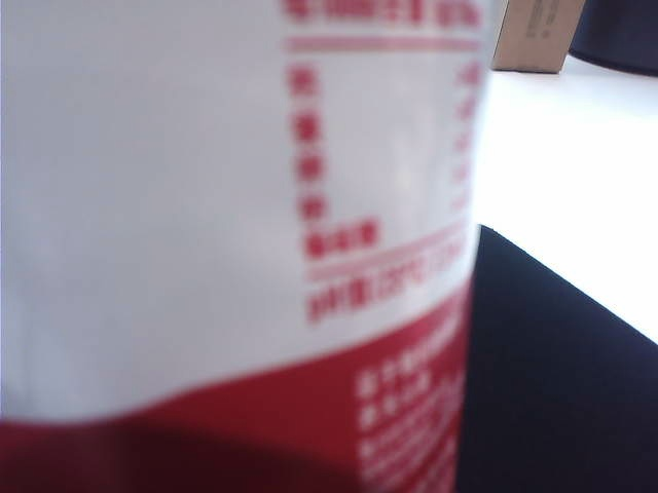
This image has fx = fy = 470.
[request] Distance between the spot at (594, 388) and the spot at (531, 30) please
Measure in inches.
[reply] 14.0 inches.
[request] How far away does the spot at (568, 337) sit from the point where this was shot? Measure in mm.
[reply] 166 millimetres.
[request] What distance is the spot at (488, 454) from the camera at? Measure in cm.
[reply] 13.0 centimetres.
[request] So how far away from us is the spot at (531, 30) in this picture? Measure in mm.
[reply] 405 millimetres.
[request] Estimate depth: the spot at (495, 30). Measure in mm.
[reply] 402 millimetres.
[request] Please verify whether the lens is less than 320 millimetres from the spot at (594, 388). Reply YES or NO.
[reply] YES.
